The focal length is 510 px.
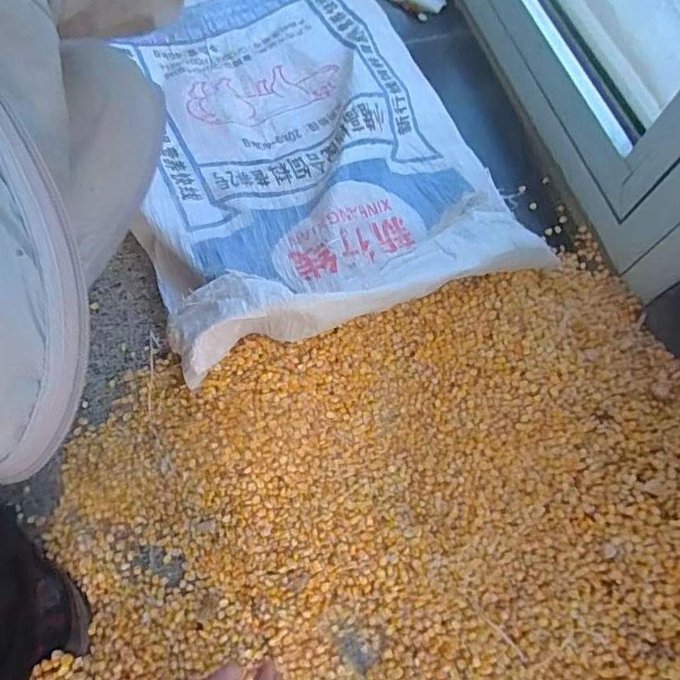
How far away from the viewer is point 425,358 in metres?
0.617

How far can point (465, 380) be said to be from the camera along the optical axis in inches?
23.79

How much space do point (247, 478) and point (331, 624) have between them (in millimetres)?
168

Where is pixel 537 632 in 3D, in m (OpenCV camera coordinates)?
(0.190, 0.286, 0.530)

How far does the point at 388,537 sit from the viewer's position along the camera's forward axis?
55.0 cm

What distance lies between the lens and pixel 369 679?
515mm

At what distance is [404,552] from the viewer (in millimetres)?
544

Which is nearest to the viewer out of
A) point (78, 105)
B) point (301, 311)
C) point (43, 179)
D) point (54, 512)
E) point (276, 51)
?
point (43, 179)

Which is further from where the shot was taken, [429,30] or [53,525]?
[429,30]

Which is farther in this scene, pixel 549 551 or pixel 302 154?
pixel 302 154

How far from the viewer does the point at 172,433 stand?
57.3cm

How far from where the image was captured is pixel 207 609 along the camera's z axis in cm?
52.3

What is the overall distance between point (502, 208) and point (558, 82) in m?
0.421

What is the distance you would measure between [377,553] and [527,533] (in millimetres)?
160

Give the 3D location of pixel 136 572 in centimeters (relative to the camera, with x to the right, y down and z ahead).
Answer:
(-21.9, 24.8, 53.3)

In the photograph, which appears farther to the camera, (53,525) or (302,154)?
(302,154)

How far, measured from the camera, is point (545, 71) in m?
0.945

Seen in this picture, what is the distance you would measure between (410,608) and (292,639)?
12.1 cm

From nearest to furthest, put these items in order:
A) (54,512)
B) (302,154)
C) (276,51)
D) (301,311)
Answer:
(301,311) < (54,512) < (302,154) < (276,51)

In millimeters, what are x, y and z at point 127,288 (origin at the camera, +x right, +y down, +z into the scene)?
(-289, -70, 662)

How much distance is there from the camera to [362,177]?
0.658 m

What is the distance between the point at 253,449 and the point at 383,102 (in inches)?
20.34

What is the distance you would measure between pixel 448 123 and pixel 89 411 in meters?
0.653
